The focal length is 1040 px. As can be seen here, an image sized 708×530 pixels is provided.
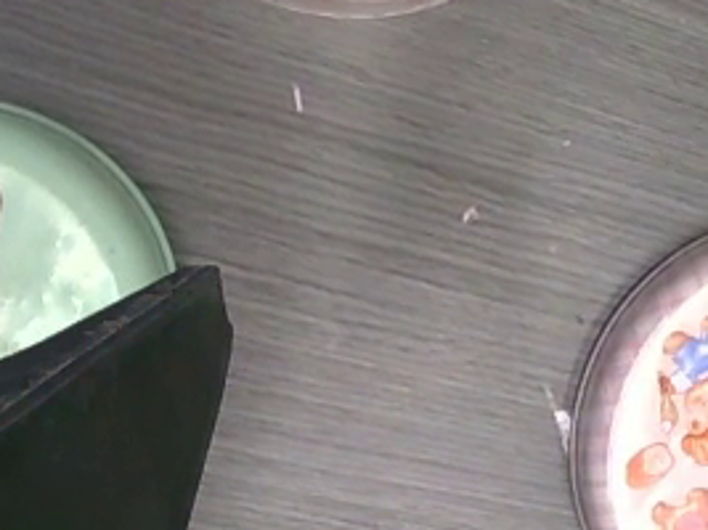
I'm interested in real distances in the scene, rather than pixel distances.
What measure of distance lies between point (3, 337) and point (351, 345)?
87 mm

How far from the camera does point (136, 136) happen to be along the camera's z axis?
28.6 cm

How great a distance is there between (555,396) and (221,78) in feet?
0.42

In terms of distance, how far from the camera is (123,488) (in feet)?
0.40

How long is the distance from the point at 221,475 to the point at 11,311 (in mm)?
73

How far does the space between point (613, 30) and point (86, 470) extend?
0.723ft

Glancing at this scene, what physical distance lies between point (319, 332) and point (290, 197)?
0.125 ft

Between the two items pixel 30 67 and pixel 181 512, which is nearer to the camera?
pixel 181 512

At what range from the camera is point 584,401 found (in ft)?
0.98

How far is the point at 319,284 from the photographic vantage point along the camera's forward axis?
0.29 meters

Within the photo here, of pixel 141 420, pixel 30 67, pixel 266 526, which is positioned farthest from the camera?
pixel 266 526

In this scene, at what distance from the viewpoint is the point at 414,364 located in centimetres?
30.0

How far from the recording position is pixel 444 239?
295mm

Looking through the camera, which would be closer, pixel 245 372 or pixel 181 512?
pixel 181 512

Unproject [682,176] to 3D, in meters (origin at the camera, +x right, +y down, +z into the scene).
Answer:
(0.095, -0.026, 0.296)

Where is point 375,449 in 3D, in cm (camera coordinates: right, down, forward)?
(0.7, 5.1, 30.3)

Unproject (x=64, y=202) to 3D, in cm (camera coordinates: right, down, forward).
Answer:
(-6.8, -1.6, 26.8)

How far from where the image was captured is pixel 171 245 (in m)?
0.29

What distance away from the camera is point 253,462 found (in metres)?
0.30

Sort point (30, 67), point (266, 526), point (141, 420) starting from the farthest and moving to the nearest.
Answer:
point (266, 526) → point (30, 67) → point (141, 420)

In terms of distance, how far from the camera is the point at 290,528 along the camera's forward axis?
1.001 feet

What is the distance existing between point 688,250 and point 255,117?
0.418 ft
